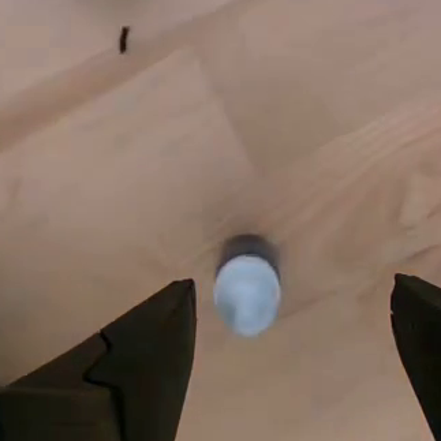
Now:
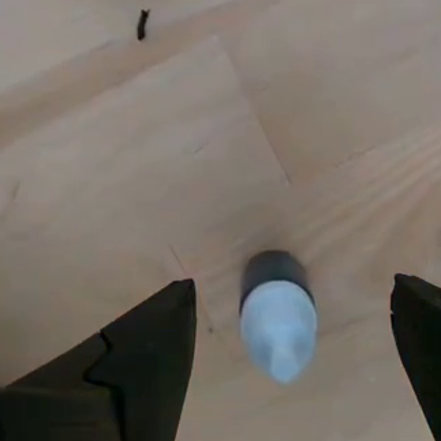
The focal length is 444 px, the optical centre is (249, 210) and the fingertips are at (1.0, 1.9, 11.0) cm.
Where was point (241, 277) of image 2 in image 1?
[217, 258]
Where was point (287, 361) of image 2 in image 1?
[250, 321]
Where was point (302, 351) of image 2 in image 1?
[265, 313]
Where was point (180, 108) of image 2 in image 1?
[159, 112]
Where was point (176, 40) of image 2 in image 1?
[154, 52]
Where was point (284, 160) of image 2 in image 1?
[252, 154]
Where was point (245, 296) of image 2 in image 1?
[218, 272]
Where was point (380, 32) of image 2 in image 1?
[334, 37]
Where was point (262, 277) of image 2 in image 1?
[235, 256]
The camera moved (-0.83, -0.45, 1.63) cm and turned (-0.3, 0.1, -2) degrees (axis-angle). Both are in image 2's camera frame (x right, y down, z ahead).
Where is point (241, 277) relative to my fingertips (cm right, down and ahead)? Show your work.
In image 1: (217, 258)
Lens distortion: small
Corrected for the turn = (217, 258) rotated by (0.3, -0.1, 2) degrees = (215, 254)
Disparity in x = 215 − 241 = -26 px
Pixels from centre = 215 − 249 = -34 px
Depth = (focal length × move right − pixels from centre × move ahead) / disparity = (444 × (-0.83) − (-34) × 1.63) / (-26) = (-368.52 − (-55.42)) / (-26) = -313.1 / (-26) = 12.0 cm
Right of the camera = (x − centre x) × depth / focal length = (241 − 249) × 12.0 / 444 = -0.2 cm
Down from the camera = (y − centre y) × depth / focal length = (277 − 210) × 12.0 / 444 = 1.8 cm
Offset = (right, down, depth) − fingertips = (-0.2, 1.8, 12.0) − (1.0, 1.9, 11.0) = (-1.2, -0.1, 1.0) cm
Is that point where the fingertips would close? maybe
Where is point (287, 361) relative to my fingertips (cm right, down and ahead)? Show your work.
In image 1: (250, 321)
Lens distortion: small
Corrected for the turn = (250, 321) rotated by (0.3, -0.1, 2) degrees = (245, 318)
Disparity in y = 318 − 361 = -43 px
Pixels from centre = 318 − 210 = 108 px
Depth = (focal length × move down − pixels from centre × move ahead) / disparity = (444 × (-0.45) − 108 × 1.63) / (-43) = (-199.8 − 176.04) / (-43) = -375.84 / (-43) = 8.7 cm
Right of the camera = (x − centre x) × depth / focal length = (287 − 249) × 8.7 / 444 = 0.7 cm
Down from the camera = (y − centre y) × depth / focal length = (361 − 210) × 8.7 / 444 = 3.0 cm
Offset = (right, down, depth) − fingertips = (0.7, 3.0, 8.7) − (1.0, 1.9, 11.0) = (-0.3, 1.1, -2.3) cm
Is that point where the fingertips would close? yes
